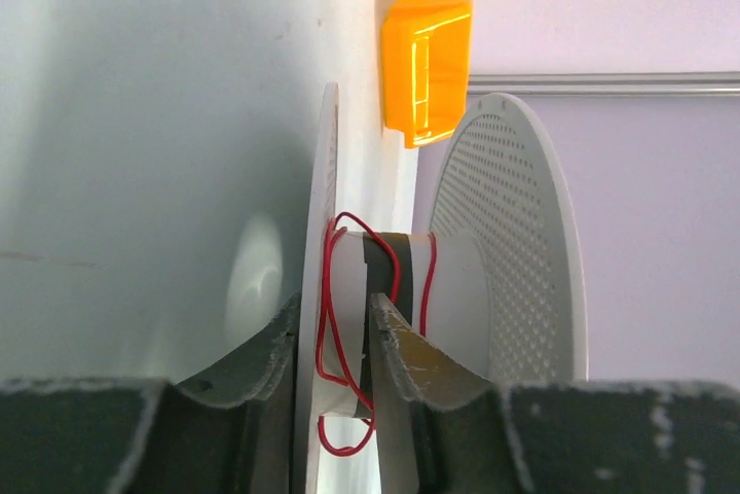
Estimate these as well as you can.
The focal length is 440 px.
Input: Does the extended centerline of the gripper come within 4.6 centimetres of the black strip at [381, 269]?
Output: Yes.
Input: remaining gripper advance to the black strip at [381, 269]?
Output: ~3.0 centimetres.
